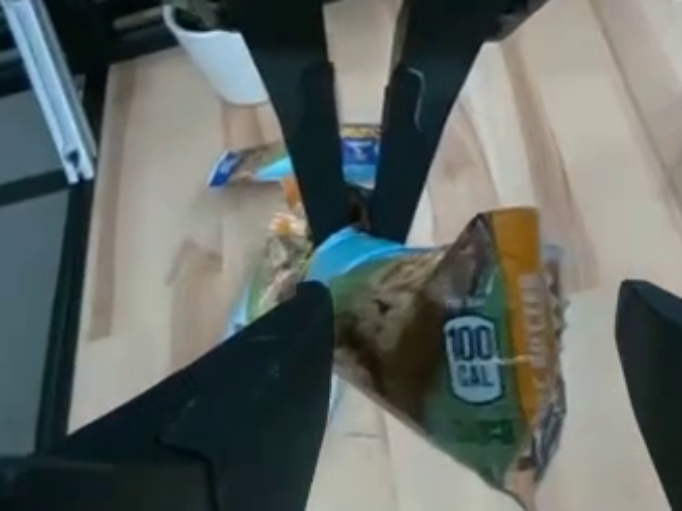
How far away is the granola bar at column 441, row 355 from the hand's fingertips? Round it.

About 1 cm

